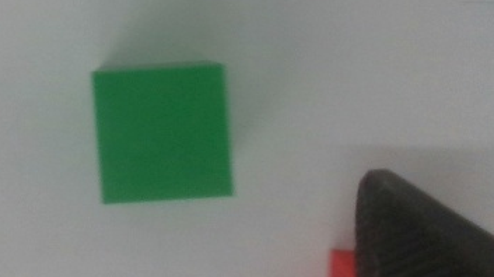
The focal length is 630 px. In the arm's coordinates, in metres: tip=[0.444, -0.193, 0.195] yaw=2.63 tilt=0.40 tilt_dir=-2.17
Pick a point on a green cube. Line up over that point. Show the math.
Green cube: pixel (160, 102)
Spot straight below the gripper: (156, 150)
Gap right in the picture: about 0.003 m
Gap up in the picture: about 0.018 m
Picture right, in the arm's axes = (cos(yaw), sin(yaw)) = (cos(2.63), sin(2.63)) = (-0.872, 0.490)
Picture up, in the arm's axes = (-sin(yaw), cos(yaw)) = (-0.490, -0.872)
Move = gap right * picture right + gap up * picture up = 0.003 * (-0.872, 0.490) + 0.018 * (-0.490, -0.872) = (-0.011, -0.014) m
Goal = tip + move = (0.444, -0.193) + (-0.011, -0.014) = (0.433, -0.207) m
Distance to move = sqrt((-0.011)^2 + (-0.014)^2) = 0.018 m
Already lined up (within 0.02 m)? 0.018 < 0.02, so yes
